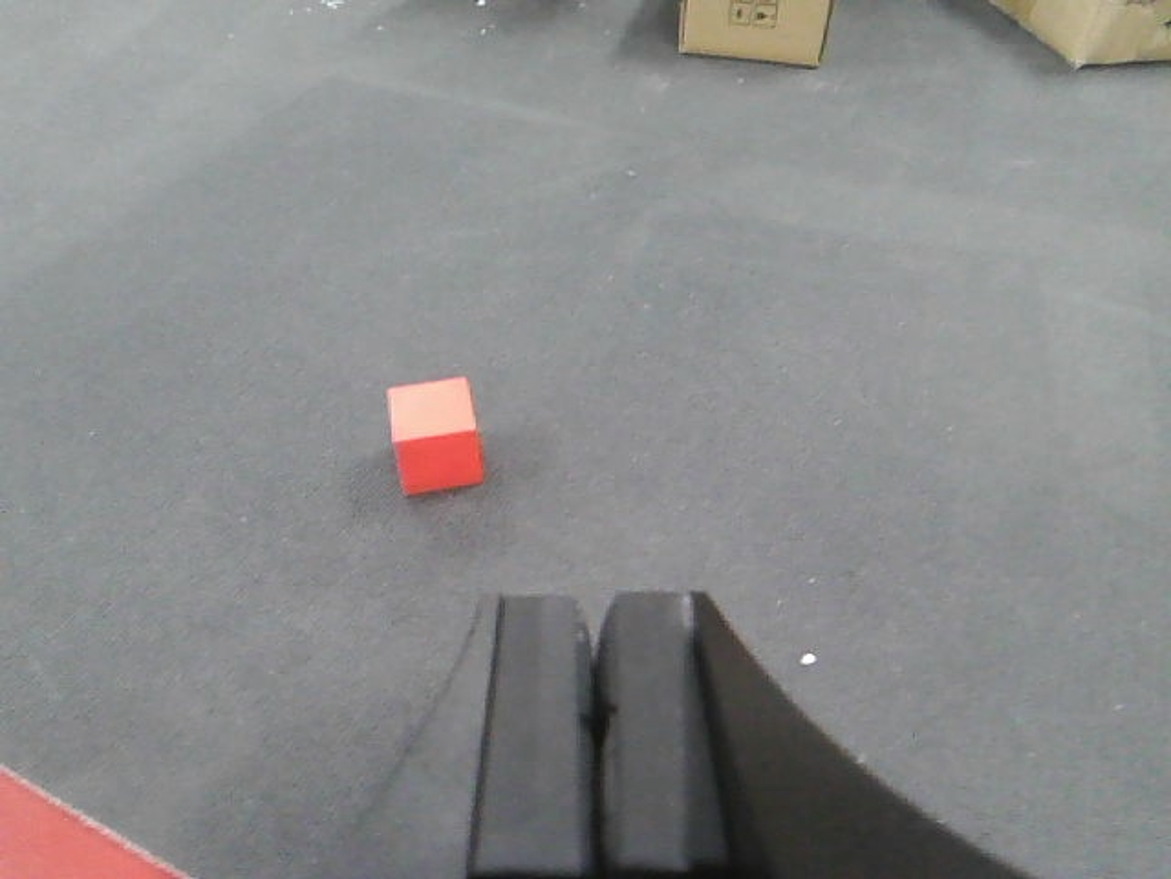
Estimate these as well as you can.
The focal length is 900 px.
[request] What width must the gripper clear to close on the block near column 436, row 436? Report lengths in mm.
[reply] approx. 36 millimetres
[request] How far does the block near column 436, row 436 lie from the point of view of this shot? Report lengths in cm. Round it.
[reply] approx. 38 centimetres
